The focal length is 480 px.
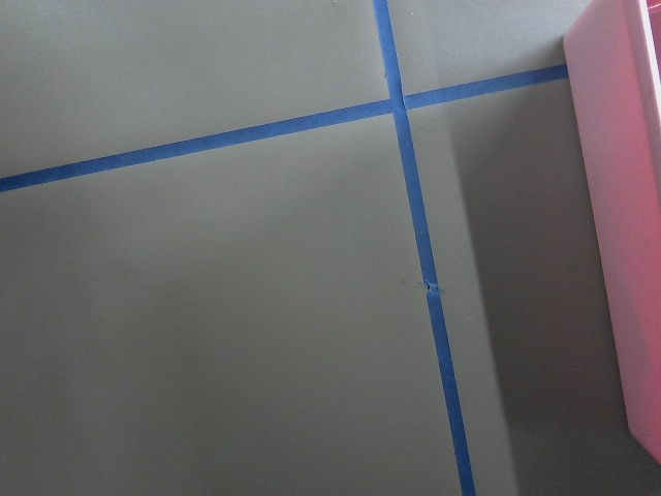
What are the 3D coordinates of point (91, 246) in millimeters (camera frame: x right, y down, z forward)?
(-178, -3, 357)

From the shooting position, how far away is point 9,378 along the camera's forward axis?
365 mm

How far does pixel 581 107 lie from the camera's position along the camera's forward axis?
1.061ft

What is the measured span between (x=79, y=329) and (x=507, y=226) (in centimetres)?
32.5

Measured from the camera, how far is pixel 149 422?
36.3 cm

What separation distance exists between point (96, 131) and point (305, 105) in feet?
0.51

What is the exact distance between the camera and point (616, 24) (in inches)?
10.26

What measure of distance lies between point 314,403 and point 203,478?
0.10 m

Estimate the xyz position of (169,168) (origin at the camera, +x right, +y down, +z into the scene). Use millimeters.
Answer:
(-118, -60, 351)

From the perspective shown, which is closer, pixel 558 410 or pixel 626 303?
pixel 626 303

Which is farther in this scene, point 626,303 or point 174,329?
point 174,329

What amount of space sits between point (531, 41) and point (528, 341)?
213mm

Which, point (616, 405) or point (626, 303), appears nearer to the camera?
point (626, 303)

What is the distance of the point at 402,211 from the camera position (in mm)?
347

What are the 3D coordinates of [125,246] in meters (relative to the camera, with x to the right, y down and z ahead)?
(-0.152, -0.003, 0.356)

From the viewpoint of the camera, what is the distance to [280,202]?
1.148 feet

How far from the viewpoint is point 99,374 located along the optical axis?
36.2 centimetres

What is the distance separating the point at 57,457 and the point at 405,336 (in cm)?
28.2

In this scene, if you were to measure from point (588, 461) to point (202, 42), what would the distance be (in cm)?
41.5

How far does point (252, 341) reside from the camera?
0.36m

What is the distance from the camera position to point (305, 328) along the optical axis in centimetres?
35.5
